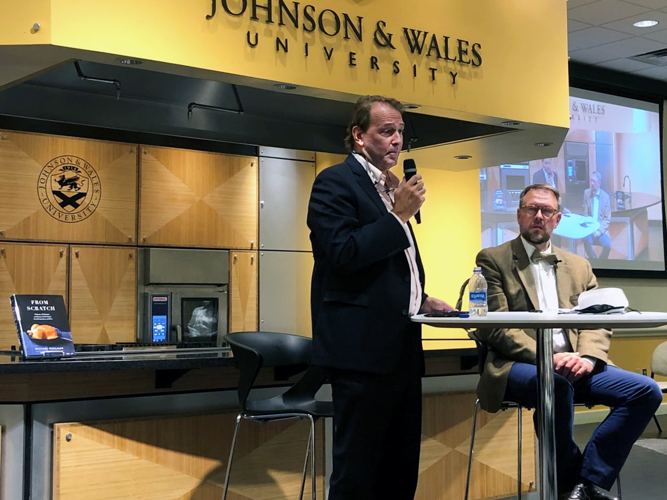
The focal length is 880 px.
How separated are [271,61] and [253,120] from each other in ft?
6.52

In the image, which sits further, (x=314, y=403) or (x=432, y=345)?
(x=432, y=345)

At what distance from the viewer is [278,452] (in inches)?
155

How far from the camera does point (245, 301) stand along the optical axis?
6775mm

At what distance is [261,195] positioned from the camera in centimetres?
688

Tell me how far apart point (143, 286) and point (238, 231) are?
2.79 ft

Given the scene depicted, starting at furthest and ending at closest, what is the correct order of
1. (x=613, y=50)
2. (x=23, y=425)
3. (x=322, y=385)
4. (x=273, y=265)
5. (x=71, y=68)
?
(x=613, y=50), (x=273, y=265), (x=71, y=68), (x=322, y=385), (x=23, y=425)

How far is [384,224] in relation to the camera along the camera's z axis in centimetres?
252

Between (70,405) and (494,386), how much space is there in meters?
1.60

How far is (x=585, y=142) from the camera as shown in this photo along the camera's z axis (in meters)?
9.58

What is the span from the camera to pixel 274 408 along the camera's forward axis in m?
3.58

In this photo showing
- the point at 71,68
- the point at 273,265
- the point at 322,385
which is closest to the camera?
the point at 322,385

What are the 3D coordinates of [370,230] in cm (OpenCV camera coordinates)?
(11, -5, 251)

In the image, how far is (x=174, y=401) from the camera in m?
3.68

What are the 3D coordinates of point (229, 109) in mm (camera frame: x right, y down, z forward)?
(-668, -910, 5750)

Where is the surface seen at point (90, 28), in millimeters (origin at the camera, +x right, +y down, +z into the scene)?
(-976, -890, 3592)

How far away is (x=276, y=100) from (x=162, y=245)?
58.3 inches

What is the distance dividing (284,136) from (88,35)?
2.80 meters

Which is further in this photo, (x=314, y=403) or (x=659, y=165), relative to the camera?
(x=659, y=165)

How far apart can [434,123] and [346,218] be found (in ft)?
10.7

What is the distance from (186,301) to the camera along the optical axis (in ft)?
21.5

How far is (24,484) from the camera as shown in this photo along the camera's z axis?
326cm

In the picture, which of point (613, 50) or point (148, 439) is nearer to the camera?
point (148, 439)
